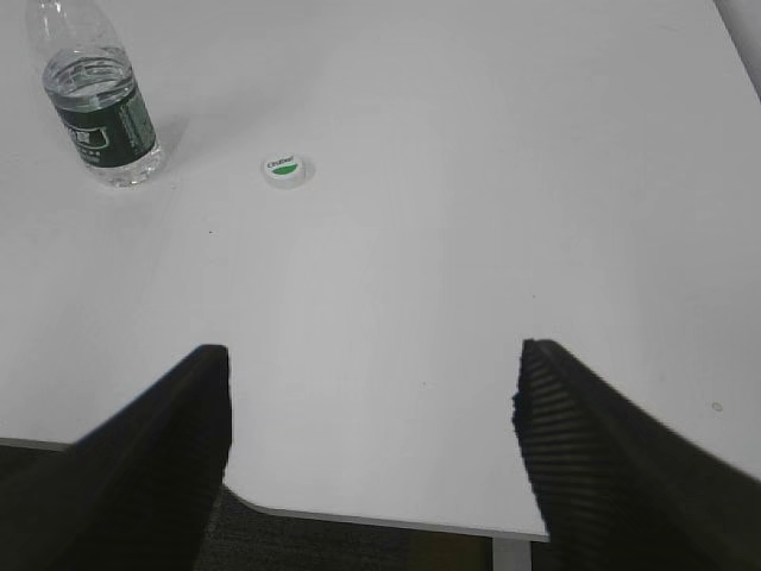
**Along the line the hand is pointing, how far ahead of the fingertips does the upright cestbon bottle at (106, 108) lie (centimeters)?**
31.5 centimeters

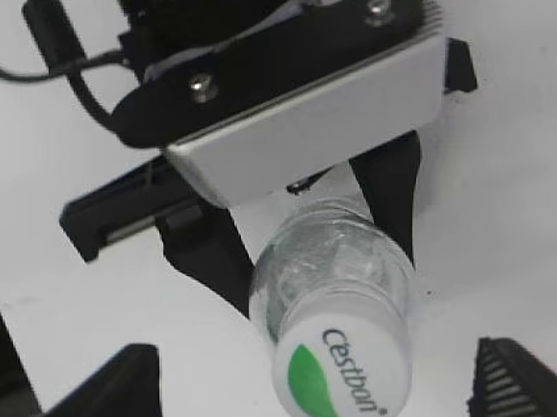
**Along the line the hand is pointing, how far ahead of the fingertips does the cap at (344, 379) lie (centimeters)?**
1.6 centimeters

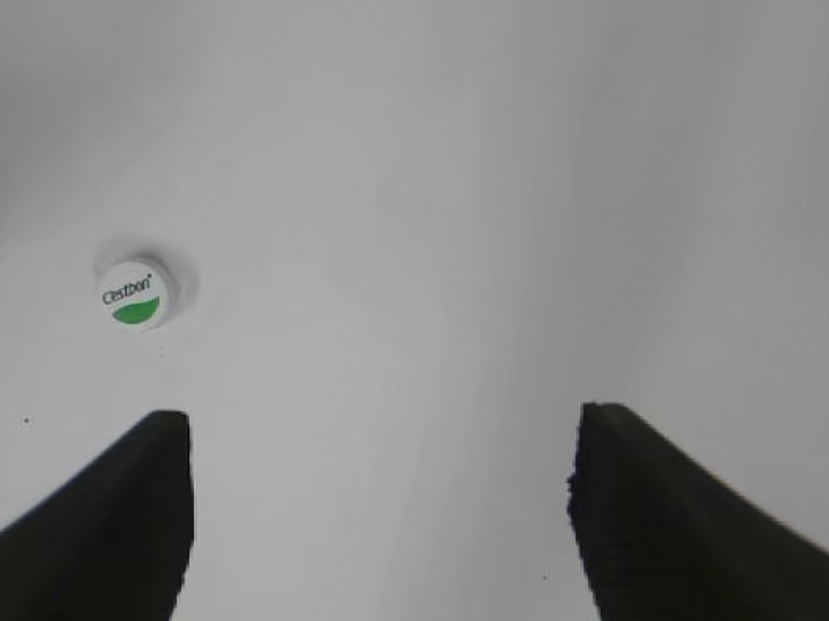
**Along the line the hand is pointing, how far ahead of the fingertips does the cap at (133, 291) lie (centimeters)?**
19.8 centimeters

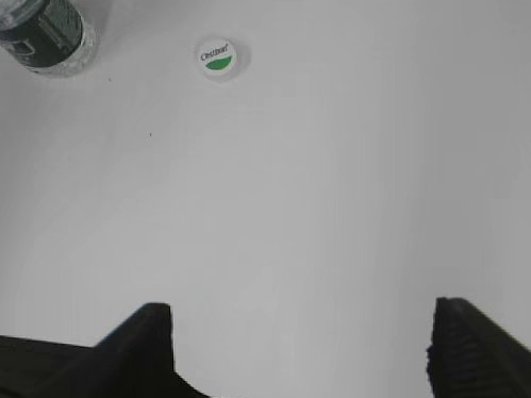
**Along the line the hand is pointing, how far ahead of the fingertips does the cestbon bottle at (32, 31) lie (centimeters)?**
27.6 centimeters

